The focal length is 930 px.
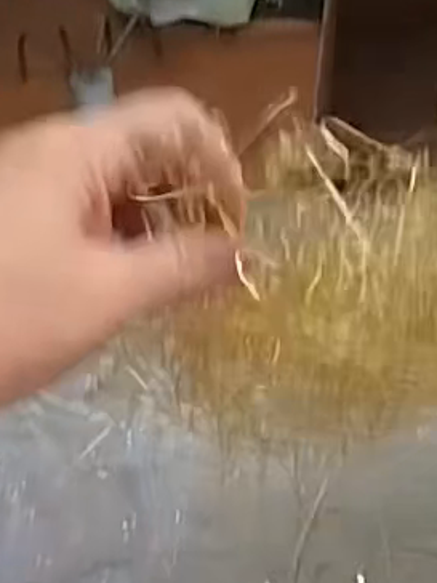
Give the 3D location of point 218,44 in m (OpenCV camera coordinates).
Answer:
(0.000, -0.220, 0.807)

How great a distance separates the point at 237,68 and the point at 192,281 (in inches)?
21.98

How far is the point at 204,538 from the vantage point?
45.4 centimetres

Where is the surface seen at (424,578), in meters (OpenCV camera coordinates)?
(0.093, 0.128, 0.434)

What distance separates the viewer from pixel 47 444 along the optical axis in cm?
48.8

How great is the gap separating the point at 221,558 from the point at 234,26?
504mm

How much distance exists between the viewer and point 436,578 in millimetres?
433

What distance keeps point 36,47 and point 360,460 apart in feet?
1.554

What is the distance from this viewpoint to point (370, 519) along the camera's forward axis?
0.456m

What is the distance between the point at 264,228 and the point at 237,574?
21.4 cm

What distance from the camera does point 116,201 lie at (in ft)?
0.841

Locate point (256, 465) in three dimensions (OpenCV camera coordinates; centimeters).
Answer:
(1.9, 8.7, 47.9)

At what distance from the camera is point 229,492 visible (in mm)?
470

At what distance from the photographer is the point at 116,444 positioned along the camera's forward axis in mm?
485

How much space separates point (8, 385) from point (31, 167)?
0.056 meters

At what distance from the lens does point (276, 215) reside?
0.955 feet

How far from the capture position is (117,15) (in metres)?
0.780
